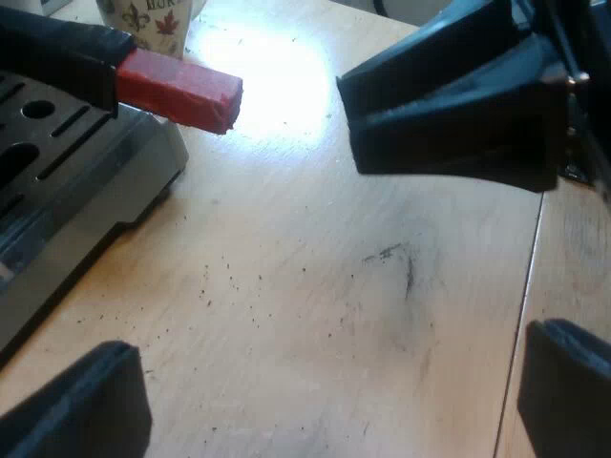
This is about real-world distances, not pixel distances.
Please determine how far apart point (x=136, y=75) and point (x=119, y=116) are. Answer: ~147 mm
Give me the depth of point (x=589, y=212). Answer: ~435 mm
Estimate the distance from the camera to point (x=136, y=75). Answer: ~221 mm
